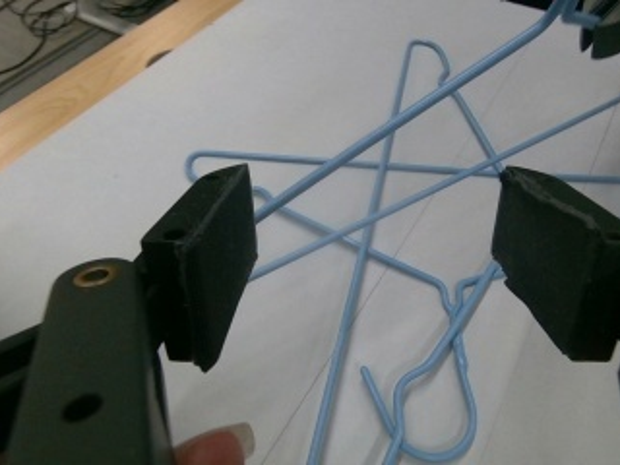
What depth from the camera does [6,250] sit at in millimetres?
299

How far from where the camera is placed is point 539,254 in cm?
8.7

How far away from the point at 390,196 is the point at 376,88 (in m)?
0.126

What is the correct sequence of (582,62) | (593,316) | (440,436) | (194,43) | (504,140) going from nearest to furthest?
(593,316)
(440,436)
(504,140)
(582,62)
(194,43)

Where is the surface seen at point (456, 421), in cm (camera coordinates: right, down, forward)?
(7.6, 9.8, 21.1)

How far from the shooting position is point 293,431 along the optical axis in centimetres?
21.7

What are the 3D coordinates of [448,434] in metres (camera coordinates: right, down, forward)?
(0.071, 0.103, 0.208)

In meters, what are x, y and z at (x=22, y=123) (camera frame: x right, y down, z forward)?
(-0.266, -0.102, 0.413)

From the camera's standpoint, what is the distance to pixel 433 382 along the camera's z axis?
0.224 m

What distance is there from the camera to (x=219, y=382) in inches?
9.25

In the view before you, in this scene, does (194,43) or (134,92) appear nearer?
(134,92)

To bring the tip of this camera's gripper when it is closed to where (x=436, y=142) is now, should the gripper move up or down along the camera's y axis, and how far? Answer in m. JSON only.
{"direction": "up", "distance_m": 0.067}

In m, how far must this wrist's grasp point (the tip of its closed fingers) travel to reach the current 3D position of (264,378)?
0.157

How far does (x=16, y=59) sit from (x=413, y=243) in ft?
6.324

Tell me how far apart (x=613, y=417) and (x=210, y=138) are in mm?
328

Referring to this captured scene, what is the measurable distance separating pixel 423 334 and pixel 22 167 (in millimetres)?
327

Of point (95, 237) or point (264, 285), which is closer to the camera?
point (264, 285)

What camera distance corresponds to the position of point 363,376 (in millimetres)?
228

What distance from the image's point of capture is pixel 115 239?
11.72 inches

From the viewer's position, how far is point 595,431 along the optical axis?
0.661ft

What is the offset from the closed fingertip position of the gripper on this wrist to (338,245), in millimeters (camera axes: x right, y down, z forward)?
(5, 13, 173)

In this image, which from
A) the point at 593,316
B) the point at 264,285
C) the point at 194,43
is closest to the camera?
the point at 593,316

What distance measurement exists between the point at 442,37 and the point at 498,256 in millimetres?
374

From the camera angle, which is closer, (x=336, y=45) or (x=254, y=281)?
(x=254, y=281)

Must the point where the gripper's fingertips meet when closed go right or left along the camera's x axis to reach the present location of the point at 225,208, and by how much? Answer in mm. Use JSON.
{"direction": "left", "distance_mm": 32}

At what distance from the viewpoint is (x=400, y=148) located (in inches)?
12.86

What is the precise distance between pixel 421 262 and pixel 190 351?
0.206 m
